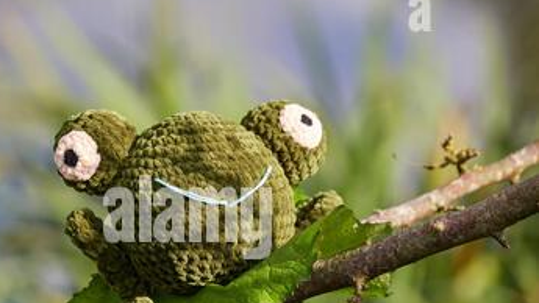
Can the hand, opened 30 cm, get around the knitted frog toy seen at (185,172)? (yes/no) yes
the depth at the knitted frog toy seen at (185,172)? The camera is 674 mm from the knitted frog toy seen at (185,172).
